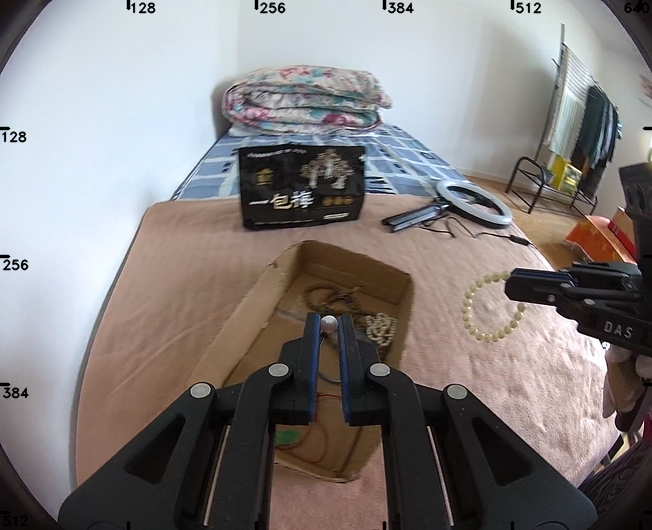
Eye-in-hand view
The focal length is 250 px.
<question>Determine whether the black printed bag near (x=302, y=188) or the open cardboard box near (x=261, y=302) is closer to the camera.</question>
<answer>The open cardboard box, by the look of it.</answer>
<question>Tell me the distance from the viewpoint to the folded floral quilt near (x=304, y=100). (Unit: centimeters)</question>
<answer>About 92.0 centimetres from the camera.</answer>
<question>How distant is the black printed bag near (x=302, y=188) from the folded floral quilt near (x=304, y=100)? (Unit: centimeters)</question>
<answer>That's roughly 73.2 centimetres.</answer>
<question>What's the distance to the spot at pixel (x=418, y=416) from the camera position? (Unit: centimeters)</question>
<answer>About 5.6 centimetres.</answer>
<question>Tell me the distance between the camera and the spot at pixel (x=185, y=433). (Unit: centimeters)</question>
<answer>Approximately 4.7 centimetres.</answer>
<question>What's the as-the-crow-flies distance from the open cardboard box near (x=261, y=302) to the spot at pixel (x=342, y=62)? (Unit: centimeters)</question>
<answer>~150.8 centimetres</answer>
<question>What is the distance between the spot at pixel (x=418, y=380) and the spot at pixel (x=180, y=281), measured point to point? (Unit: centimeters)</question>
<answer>About 36.4 centimetres.</answer>
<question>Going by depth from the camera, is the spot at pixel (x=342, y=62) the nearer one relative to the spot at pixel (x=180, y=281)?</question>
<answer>no</answer>
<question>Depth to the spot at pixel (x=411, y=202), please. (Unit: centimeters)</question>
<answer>Somewhere near 58.7 centimetres.</answer>
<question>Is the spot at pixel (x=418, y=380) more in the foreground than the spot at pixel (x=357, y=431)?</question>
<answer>no</answer>
